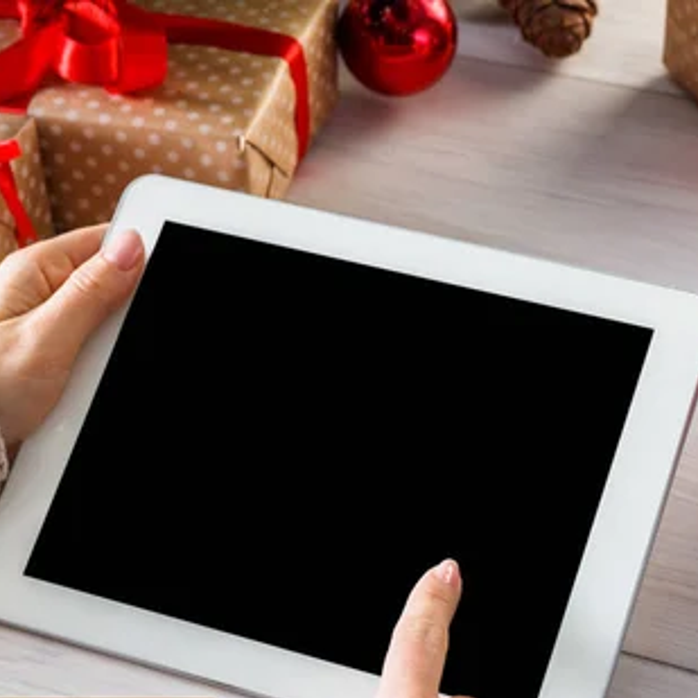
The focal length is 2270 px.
Pixel <482, 588> has a depth from the camera of 78 cm.
The distance from the camera to pixel <536, 150> comes out to 98 cm.
From the viewpoint of this photo, the tablet at <351, 461> is 80 cm away.
